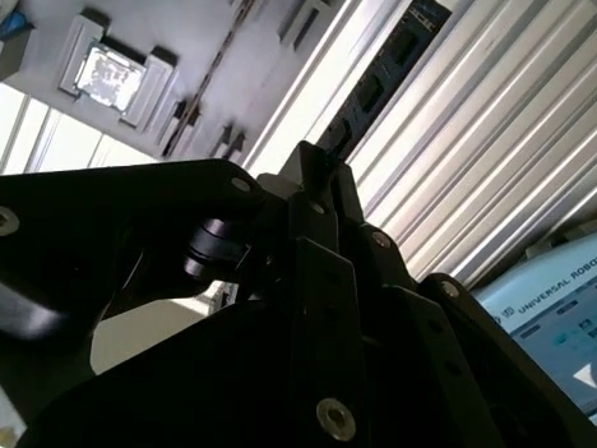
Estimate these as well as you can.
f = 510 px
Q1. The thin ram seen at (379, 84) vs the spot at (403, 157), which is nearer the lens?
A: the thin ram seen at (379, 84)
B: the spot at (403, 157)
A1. A

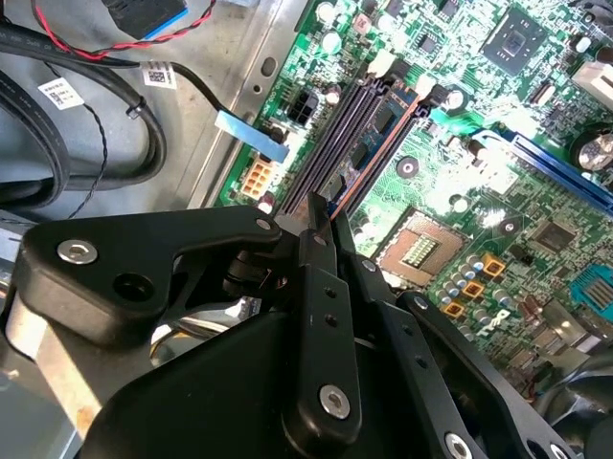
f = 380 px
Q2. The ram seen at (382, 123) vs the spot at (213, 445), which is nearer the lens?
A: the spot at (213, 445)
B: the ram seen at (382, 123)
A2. A

